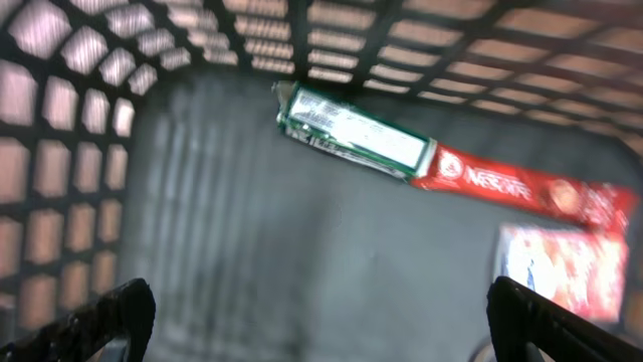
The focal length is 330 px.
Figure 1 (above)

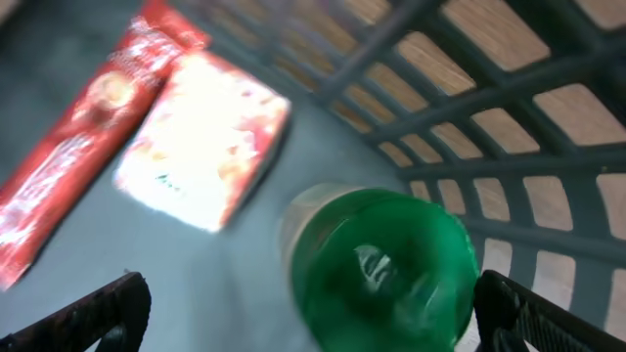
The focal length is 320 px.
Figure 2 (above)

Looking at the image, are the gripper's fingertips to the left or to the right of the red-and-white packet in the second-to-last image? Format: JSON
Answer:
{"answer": "left"}
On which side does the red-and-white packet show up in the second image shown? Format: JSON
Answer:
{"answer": "left"}
